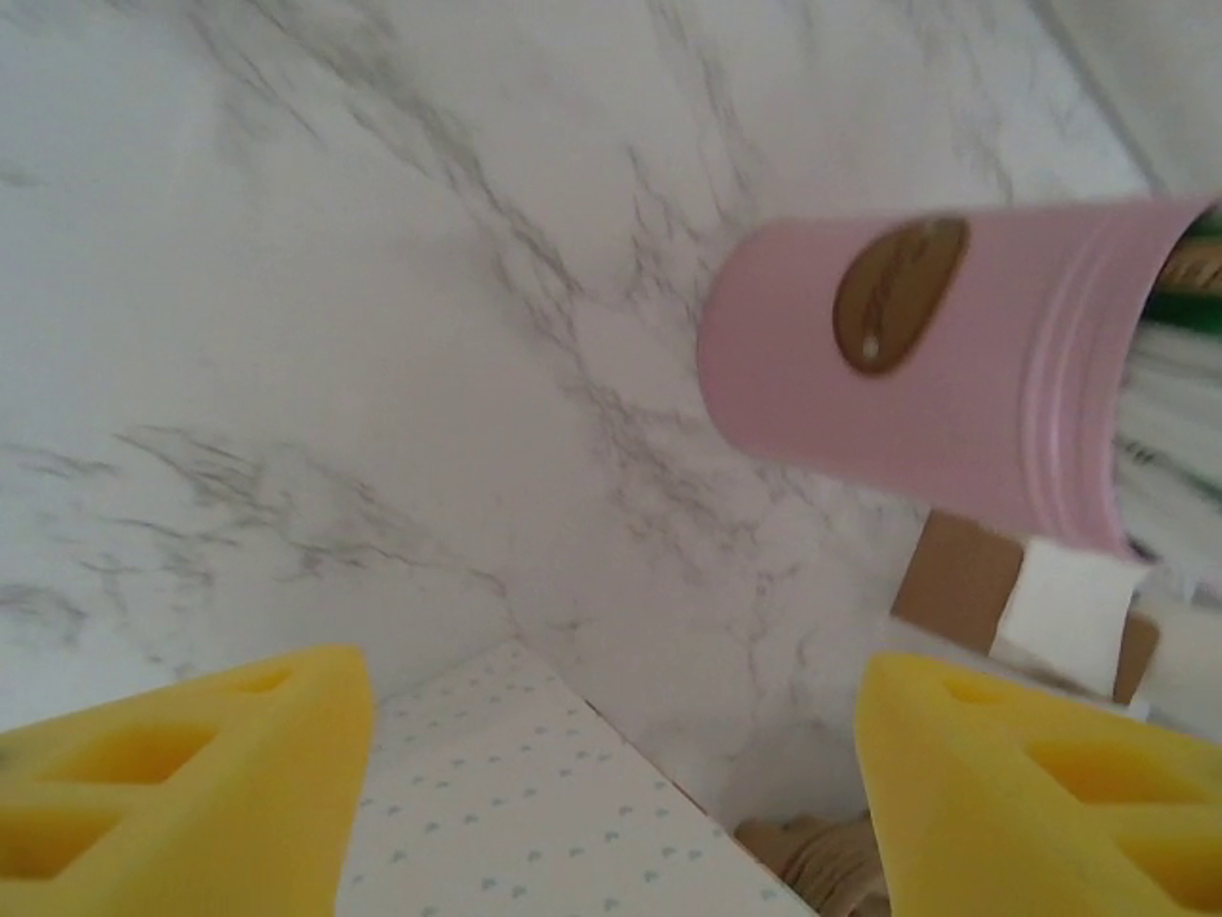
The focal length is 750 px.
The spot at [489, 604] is 0 mm above the work surface.
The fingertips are 165 mm off the work surface.
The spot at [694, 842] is 123 mm above the work surface.
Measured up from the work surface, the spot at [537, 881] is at 109 mm.
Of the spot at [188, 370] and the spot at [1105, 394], the spot at [188, 370] is lower.
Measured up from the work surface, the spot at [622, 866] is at 118 mm.
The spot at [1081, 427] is 149 mm above the work surface.
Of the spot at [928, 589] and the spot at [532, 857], the spot at [532, 857] is higher.
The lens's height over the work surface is 236 mm.
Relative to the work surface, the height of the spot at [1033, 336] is 134 mm.
